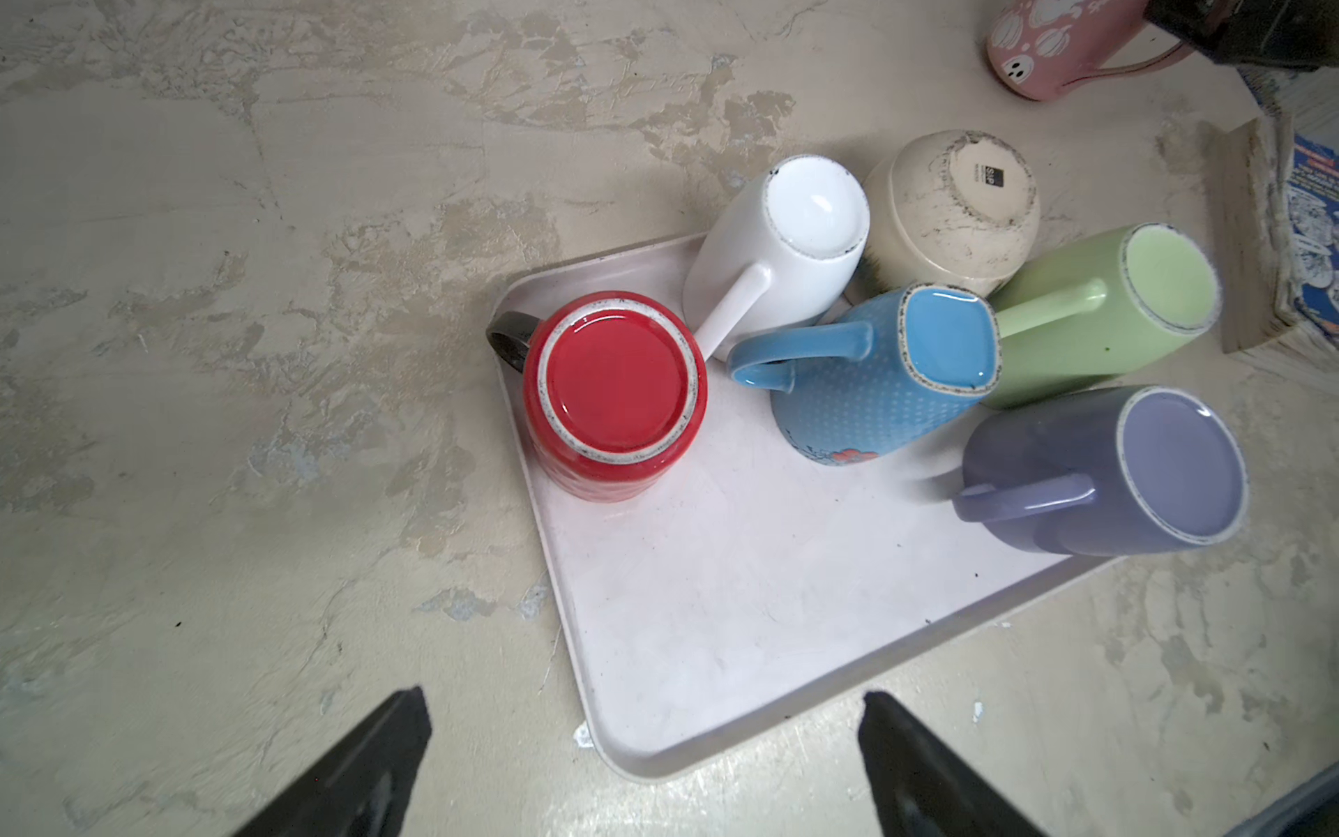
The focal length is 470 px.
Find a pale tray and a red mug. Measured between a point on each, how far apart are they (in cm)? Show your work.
Pale tray: pixel (725, 615), depth ≈ 26.4 cm
Red mug: pixel (615, 395), depth ≈ 19.0 cm
Difference in the image plane ≈ 12.8 cm
Depth difference = 26.4 - 19.0 = 7.4 cm
Distance = sqrt(difference in the image plane^2 + depth difference^2) = sqrt(12.8^2 + 7.4^2) = 14.8 cm
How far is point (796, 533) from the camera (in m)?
0.28
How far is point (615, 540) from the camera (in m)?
0.26
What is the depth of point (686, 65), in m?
0.33
